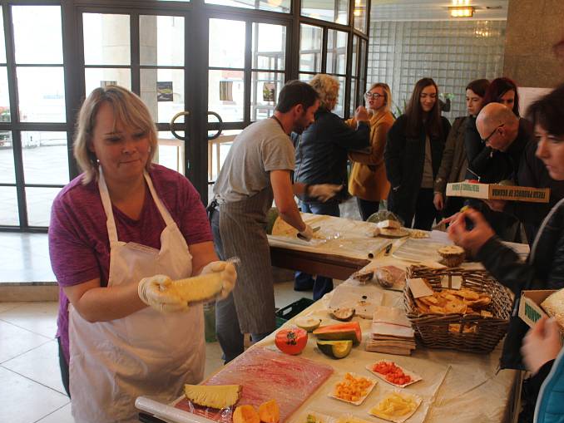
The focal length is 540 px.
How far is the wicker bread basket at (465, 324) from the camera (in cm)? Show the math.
Edge pixels: (404, 306), (513, 306)
True span ≈ 34.9 cm
Span in pixels = 513 - 404 = 109 px
Distance = focal length · true span / span in pixels = 540 · 34.9 / 109 = 172.9 cm
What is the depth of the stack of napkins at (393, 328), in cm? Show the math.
Edge pixels: (365, 344), (416, 344)
True span ≈ 16.6 cm
Span in pixels = 416 - 365 = 51 px
Distance = focal length · true span / span in pixels = 540 · 16.6 / 51 = 175.8 cm
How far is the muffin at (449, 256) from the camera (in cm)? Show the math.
Edge pixels: (438, 255), (465, 255)
True span ≈ 13.5 cm
Span in pixels = 465 - 438 = 27 px
Distance = focal length · true span / span in pixels = 540 · 13.5 / 27 = 270.0 cm
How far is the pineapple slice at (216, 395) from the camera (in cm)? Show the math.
Edge pixels: (184, 394), (240, 393)
True span ≈ 15.1 cm
Span in pixels = √((240 - 184)² + (394 - 393)²) = 56 px
Distance = focal length · true span / span in pixels = 540 · 15.1 / 56 = 145.6 cm
